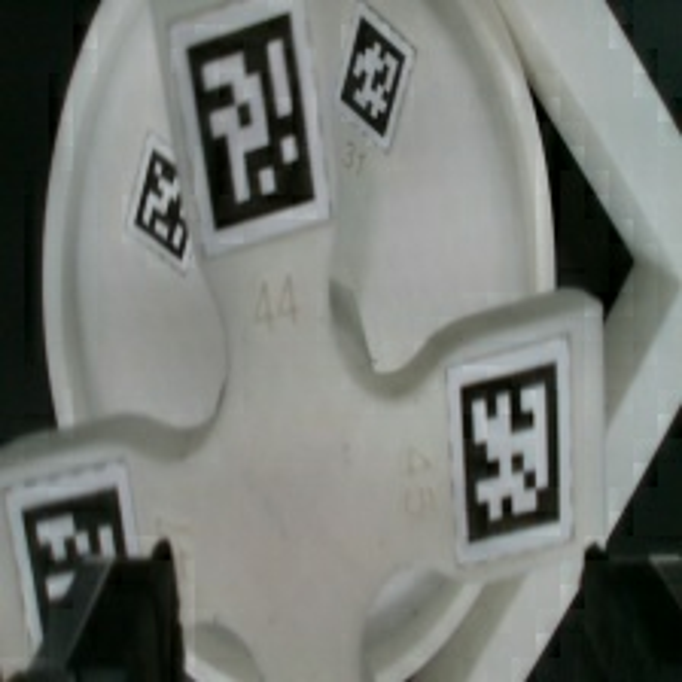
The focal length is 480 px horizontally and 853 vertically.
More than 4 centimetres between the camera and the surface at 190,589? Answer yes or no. Yes.
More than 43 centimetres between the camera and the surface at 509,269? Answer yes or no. No.
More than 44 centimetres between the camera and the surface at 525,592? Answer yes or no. No.
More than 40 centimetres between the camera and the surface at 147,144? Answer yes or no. No.
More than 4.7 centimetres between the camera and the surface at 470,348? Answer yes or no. Yes.
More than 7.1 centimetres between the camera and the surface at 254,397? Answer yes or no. Yes.
